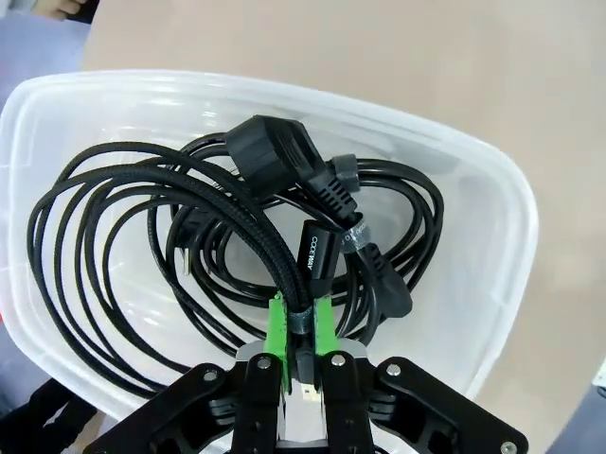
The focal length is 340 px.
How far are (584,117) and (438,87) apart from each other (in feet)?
0.437

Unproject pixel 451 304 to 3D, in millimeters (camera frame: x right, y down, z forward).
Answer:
(118, 55, 250)

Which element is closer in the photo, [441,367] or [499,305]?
[499,305]

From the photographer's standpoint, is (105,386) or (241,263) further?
(241,263)

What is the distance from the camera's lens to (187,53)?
0.829 feet

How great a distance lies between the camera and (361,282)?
186mm

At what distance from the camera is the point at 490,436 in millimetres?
70

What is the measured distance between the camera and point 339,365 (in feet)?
0.332

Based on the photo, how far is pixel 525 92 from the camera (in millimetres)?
209

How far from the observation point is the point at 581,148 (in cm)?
20.6

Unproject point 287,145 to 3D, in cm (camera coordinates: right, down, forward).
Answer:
(-0.6, -3.9, 14.8)

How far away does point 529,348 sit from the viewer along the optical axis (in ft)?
0.797

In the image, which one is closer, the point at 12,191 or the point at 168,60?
the point at 12,191

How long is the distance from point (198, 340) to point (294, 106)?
0.214 m

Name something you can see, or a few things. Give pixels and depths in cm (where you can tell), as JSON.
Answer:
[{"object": "chunky moulded plug", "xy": [279, 152], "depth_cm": 14.5}, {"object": "braided cable", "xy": [241, 222]}, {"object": "bin", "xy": [285, 90], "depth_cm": 13.3}]

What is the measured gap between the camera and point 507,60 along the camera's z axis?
20.7cm

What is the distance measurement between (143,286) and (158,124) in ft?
0.470

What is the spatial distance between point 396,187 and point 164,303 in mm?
218
